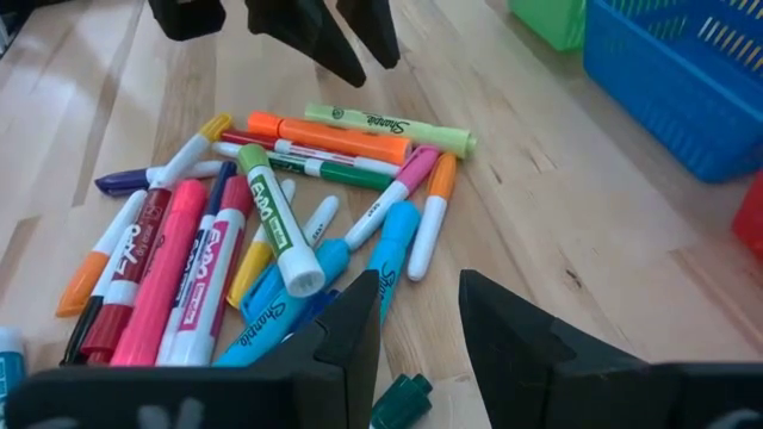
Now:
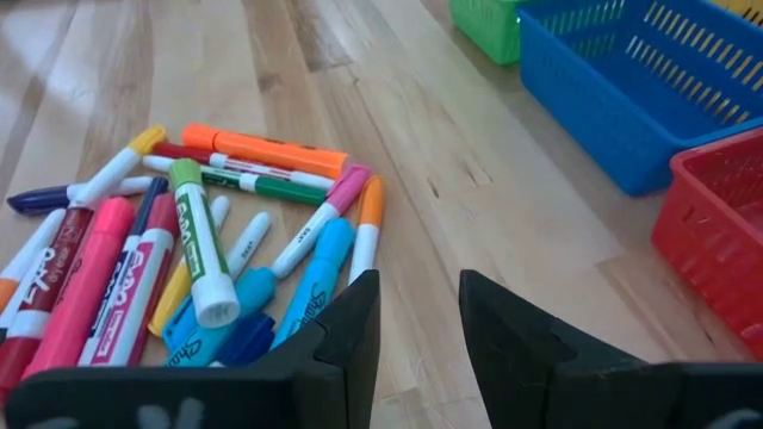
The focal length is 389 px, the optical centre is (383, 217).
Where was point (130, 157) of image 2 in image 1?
[201, 143]
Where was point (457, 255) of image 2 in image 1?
[522, 239]
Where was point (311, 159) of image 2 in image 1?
[374, 145]
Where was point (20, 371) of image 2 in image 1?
[117, 335]
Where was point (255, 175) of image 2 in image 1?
[320, 161]
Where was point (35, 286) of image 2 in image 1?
[125, 259]
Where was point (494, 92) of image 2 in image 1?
[554, 79]
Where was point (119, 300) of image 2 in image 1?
[200, 274]
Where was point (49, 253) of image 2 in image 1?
[135, 229]
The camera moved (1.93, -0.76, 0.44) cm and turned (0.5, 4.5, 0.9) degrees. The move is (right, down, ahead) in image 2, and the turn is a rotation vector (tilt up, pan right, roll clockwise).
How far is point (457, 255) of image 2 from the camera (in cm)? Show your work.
In image 1: (522, 239)
Lens distortion: small
Without the rotation = (522, 239) rotated by (-0.5, -4.5, -0.9) degrees = (489, 240)
Parallax in x = 489 - 457 = 32 px
Pixels from centre = 489 - 383 = 106 px
Depth = (focal length × move right - pixels from centre × move ahead) / parallax = (389 × 1.93 - 106 × 0.44) / 32 = (750.77 - 46.64) / 32 = 704.13 / 32 = 22.0 cm
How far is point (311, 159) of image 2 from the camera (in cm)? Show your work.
In image 1: (374, 145)
Lens distortion: small
Without the rotation = (374, 145) rotated by (-0.5, -4.5, -0.9) degrees = (342, 149)
Parallax in x = 342 - 311 = 31 px
Pixels from centre = 342 - 383 = -41 px
Depth = (focal length × move right - pixels from centre × move ahead) / parallax = (389 × 1.93 - (-41) × 0.44) / 31 = (750.77 - (-18.04)) / 31 = 768.81 / 31 = 24.8 cm
